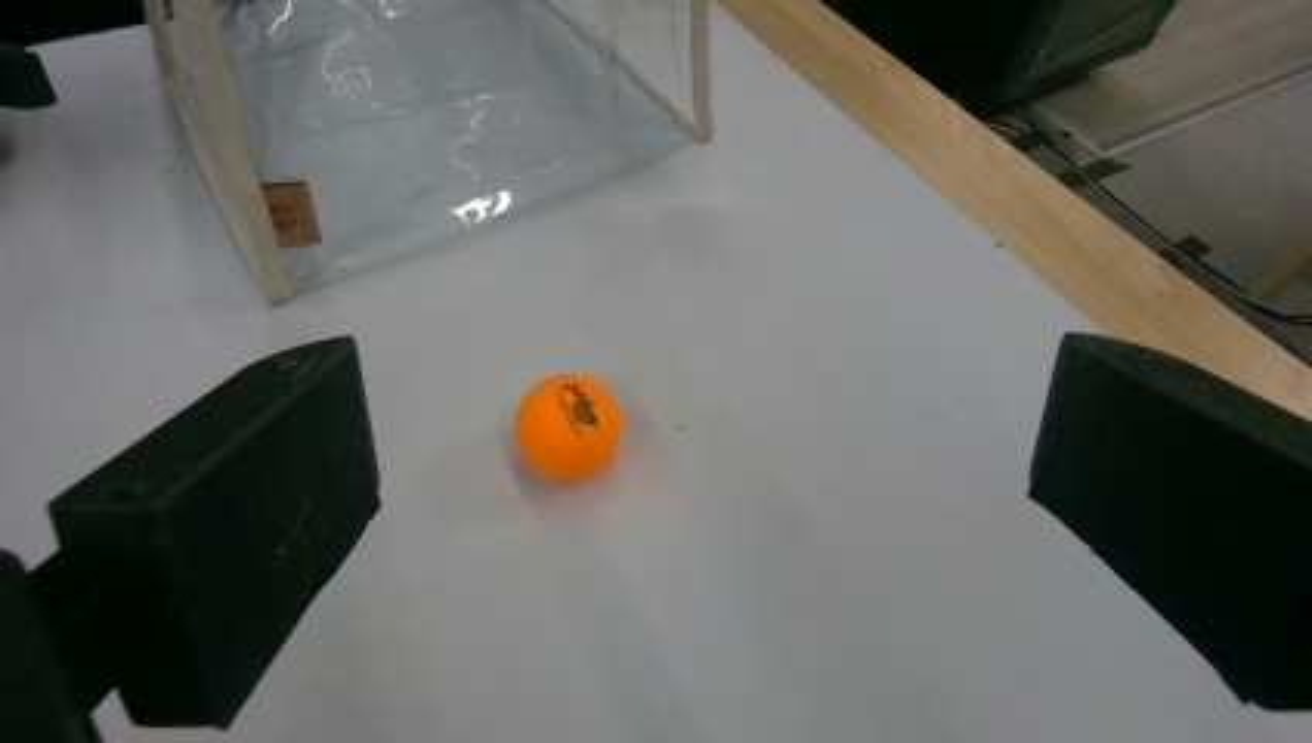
The breadth of the ball at column 567, row 428 is about 4 cm.
